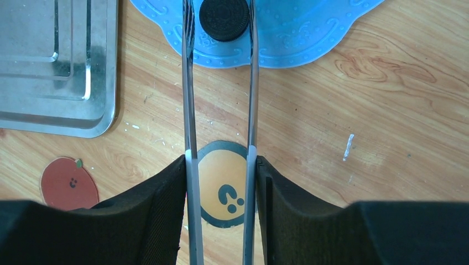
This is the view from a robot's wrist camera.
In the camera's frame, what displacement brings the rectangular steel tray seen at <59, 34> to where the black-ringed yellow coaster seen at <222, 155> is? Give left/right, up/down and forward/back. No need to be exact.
191 mm to the right, 138 mm down, 29 mm back
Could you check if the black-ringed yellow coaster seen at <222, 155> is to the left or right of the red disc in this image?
right
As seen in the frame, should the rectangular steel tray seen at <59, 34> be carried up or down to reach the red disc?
down
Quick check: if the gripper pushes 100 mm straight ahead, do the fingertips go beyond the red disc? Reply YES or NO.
YES
